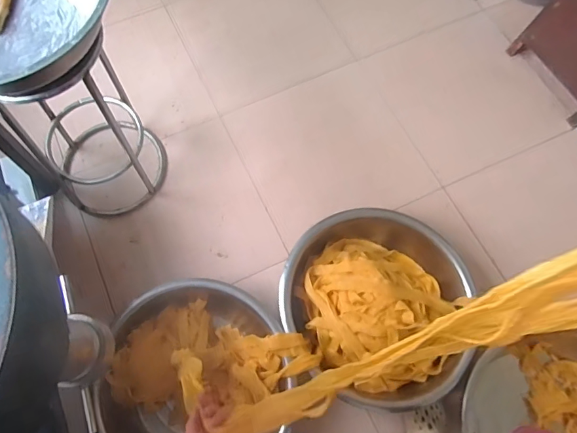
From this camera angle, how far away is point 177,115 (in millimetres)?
1574

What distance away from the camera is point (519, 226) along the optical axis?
1569mm

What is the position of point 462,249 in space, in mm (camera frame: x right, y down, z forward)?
(568, 106, 1541)

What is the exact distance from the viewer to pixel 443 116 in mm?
1695

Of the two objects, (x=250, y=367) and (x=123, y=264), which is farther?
(x=123, y=264)

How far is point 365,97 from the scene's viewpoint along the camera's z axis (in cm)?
168.0

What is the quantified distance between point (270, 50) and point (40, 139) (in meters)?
0.930

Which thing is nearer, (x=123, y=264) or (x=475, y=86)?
(x=123, y=264)

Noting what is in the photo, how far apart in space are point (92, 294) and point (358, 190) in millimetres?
972

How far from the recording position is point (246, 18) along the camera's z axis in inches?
69.18

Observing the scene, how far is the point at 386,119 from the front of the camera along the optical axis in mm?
1668

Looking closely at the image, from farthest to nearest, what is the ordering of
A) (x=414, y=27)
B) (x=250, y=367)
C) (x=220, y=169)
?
1. (x=414, y=27)
2. (x=220, y=169)
3. (x=250, y=367)

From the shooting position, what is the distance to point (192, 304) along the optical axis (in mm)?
1316

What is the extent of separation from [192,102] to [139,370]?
0.950 metres

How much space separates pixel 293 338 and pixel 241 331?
0.677 feet

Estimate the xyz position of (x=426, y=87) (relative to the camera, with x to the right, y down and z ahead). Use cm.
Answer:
(52.4, -50.2, 173.7)

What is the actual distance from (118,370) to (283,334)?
469 mm

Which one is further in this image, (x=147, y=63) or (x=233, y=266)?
(x=147, y=63)

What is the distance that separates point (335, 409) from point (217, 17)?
1.511m

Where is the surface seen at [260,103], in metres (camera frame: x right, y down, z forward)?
(-0.111, -0.432, 1.639)

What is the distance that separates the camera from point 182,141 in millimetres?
1551

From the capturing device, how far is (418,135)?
165.3 centimetres

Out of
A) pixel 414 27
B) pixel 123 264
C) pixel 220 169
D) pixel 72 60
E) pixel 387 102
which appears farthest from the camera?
pixel 414 27
